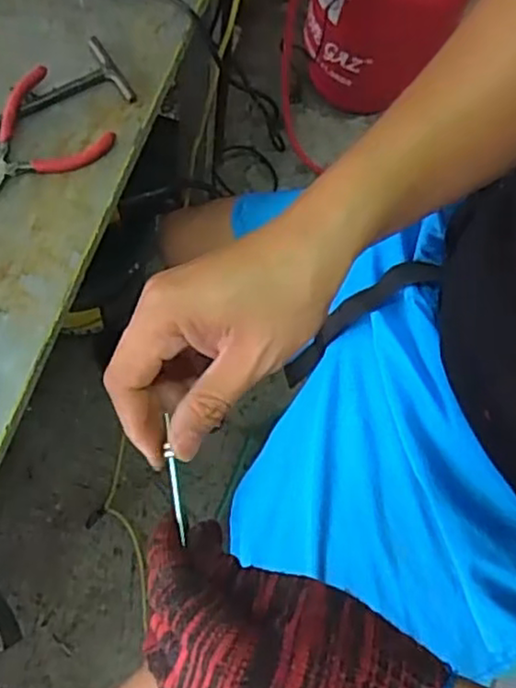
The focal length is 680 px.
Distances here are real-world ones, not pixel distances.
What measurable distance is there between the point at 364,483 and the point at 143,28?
479 mm

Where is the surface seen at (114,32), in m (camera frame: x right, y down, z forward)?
(-0.143, -0.307, 0.648)

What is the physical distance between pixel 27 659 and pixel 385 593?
3.064ft

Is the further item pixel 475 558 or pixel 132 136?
pixel 132 136

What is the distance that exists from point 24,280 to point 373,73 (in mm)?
1078

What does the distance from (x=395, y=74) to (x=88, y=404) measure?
915 mm

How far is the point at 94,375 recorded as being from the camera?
129.7 centimetres

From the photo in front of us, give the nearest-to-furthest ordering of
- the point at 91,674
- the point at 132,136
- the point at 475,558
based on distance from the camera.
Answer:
1. the point at 475,558
2. the point at 132,136
3. the point at 91,674

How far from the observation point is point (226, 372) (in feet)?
1.065

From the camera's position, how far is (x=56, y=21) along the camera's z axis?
63.7cm

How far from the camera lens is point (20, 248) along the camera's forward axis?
57.5cm

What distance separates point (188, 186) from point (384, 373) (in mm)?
624

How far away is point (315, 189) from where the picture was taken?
342 mm

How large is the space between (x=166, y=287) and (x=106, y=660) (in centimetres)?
105.7

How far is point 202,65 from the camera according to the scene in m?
0.885

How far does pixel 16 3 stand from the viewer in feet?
2.112

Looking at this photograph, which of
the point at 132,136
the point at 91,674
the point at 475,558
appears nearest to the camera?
the point at 475,558

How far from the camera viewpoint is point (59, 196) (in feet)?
1.940

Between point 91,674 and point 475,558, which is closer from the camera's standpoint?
point 475,558

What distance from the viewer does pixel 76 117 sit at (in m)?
0.611

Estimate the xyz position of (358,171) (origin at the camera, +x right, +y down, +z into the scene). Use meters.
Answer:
(0.049, -0.087, 0.344)

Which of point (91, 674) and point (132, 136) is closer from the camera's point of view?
point (132, 136)

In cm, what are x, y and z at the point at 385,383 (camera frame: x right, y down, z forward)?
(9.2, 2.8, 51.1)
